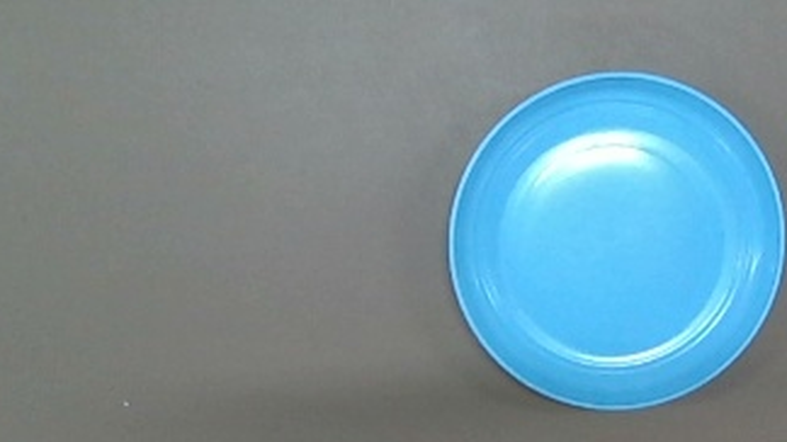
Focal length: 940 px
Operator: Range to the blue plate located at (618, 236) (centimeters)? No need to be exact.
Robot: Roughly 57 centimeters.
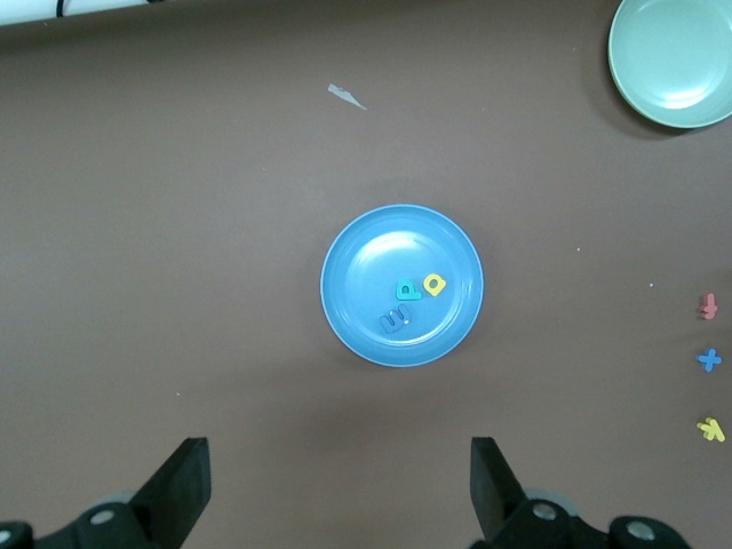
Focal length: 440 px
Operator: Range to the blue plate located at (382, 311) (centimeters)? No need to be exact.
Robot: Roughly 55 centimeters.
